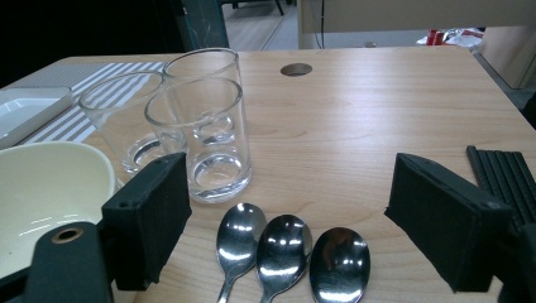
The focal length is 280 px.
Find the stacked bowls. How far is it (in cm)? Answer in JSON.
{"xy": [51, 190], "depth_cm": 18.1}
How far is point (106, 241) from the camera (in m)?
0.06
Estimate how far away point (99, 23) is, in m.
1.24
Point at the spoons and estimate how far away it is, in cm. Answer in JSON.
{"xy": [285, 251], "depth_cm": 17.5}
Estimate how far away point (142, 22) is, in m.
1.27
